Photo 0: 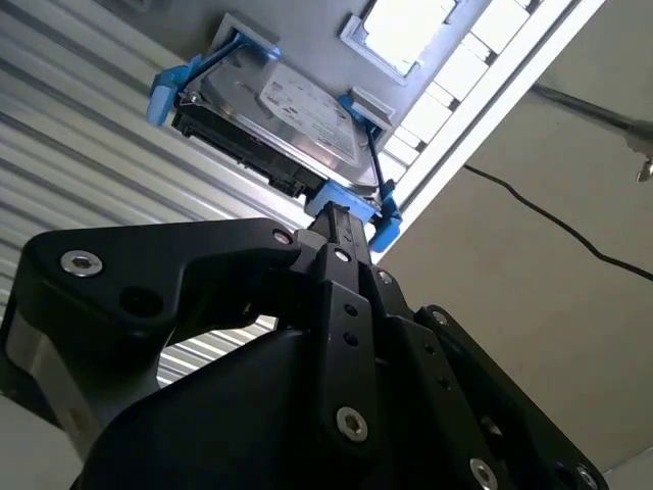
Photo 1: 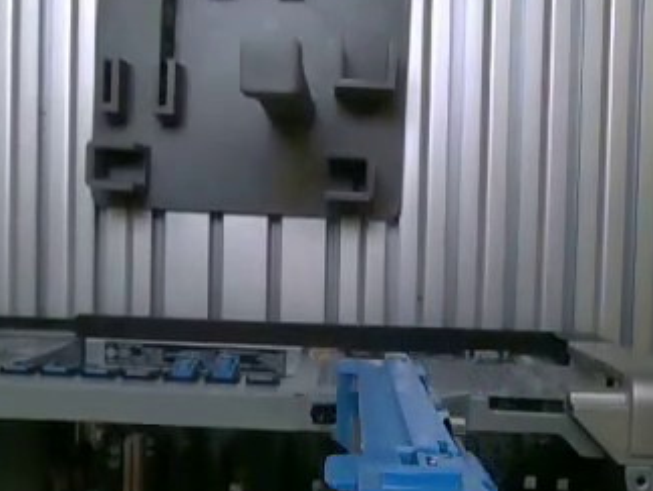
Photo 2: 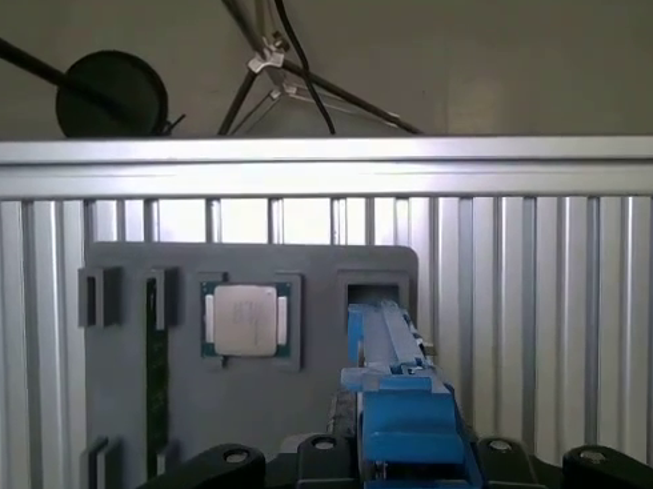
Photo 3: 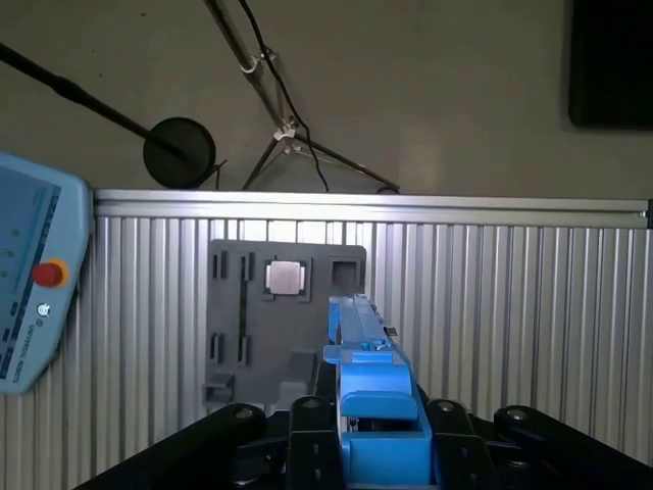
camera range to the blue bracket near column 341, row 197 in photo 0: 17.7 cm.
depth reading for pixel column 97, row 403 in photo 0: 6.3 cm.
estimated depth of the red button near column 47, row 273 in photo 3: 48.1 cm.
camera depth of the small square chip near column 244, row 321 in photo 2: 31.5 cm.
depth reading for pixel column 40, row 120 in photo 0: 31.6 cm.
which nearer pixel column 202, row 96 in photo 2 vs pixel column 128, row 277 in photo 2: Pixel column 128, row 277 in photo 2.
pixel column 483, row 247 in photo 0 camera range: 135.4 cm.
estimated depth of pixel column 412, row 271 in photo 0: 140.5 cm.
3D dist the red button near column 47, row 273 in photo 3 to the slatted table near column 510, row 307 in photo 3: 58.6 cm.
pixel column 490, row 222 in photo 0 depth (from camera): 130.1 cm.
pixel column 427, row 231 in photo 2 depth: 33.0 cm.
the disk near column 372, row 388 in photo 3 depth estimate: 11.2 cm.
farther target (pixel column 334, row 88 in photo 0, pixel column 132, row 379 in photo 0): Pixel column 334, row 88 in photo 0.
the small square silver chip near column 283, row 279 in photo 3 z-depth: 51.6 cm.
